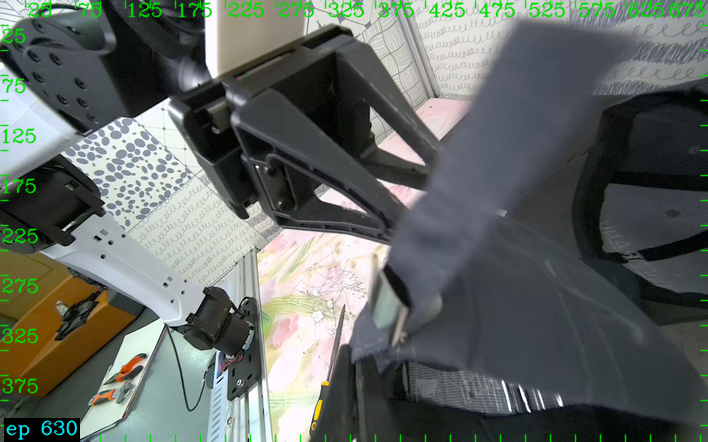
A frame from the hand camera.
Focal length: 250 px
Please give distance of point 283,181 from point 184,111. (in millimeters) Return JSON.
{"estimate_mm": 45}

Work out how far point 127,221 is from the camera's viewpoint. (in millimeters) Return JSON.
{"estimate_mm": 628}

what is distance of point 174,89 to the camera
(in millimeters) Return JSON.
{"estimate_mm": 165}

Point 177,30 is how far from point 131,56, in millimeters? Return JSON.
{"estimate_mm": 40}

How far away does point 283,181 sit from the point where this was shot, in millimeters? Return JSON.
{"estimate_mm": 117}

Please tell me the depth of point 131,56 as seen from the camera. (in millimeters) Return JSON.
{"estimate_mm": 154}

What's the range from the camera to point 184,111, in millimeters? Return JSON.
{"estimate_mm": 96}

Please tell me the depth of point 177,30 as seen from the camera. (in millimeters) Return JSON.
{"estimate_mm": 142}

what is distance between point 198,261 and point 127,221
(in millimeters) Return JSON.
{"estimate_mm": 197}

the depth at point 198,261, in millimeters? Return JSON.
{"estimate_mm": 744}

